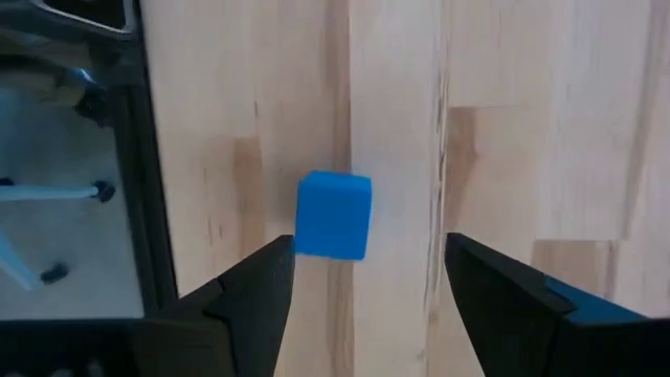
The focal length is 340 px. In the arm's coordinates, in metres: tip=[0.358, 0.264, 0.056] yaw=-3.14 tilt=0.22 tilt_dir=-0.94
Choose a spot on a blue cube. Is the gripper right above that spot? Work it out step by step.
Blue cube: pixel (332, 216)
Where the gripper would land: (379, 206)
Gap right in the picture ≈ -0.018 m
Gap up in the picture ≈ 0.002 m
Picture right, in the arm's axes = (cos(yaw), sin(yaw)) = (cos(-3.14), sin(-3.14)) = (-1.000, -0.002)
Picture up, in the arm's axes = (-sin(yaw), cos(yaw)) = (0.002, -1.000)
Move = gap right × picture right + gap up × picture up = -0.018 × (-1.000, -0.002) + 0.002 × (0.002, -1.000) = (0.018, -0.002) m
New position = tip + move = (0.358, 0.264) + (0.018, -0.002) = (0.376, 0.262) m
Length of the move = √(0.018² + (-0.002)²) = 0.018 m
Lined up (within 0.02 m)? 0.018 < 0.02, so yes
